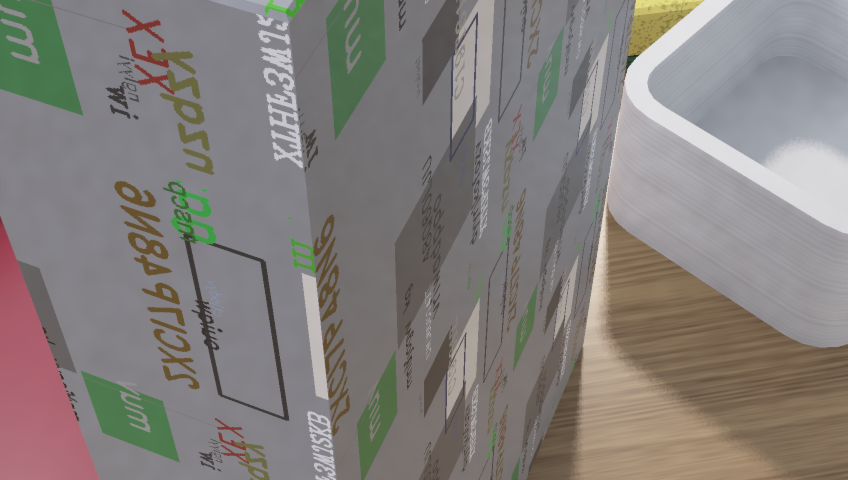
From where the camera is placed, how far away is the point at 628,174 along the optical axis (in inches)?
20.12

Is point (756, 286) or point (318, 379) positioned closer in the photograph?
point (318, 379)

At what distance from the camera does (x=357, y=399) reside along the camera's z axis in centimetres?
22.6

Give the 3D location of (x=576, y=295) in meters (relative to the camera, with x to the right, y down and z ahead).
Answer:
(0.049, 0.018, 0.441)

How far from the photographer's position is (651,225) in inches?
20.42

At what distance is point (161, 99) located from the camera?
0.170 meters

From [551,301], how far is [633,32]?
0.211m

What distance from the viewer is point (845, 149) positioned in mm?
554

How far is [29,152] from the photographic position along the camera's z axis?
0.627 ft

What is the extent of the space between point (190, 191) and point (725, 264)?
1.143ft

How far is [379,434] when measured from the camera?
9.73 inches

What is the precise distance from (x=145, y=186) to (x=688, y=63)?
367 mm

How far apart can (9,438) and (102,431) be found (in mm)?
237

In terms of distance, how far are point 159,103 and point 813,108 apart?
0.444 meters

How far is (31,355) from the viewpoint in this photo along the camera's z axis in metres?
0.493

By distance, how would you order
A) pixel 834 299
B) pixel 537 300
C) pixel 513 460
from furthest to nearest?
pixel 834 299
pixel 513 460
pixel 537 300

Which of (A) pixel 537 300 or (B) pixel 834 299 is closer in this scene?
(A) pixel 537 300

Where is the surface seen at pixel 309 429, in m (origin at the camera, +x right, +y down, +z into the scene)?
(-0.018, 0.030, 0.219)

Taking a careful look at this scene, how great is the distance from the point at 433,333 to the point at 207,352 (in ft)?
0.200

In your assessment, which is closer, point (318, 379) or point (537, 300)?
point (318, 379)

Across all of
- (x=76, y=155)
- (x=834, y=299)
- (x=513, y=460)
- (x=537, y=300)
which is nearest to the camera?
(x=76, y=155)

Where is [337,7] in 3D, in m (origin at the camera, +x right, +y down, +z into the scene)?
(-0.010, -0.027, 0.163)

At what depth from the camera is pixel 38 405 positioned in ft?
1.574
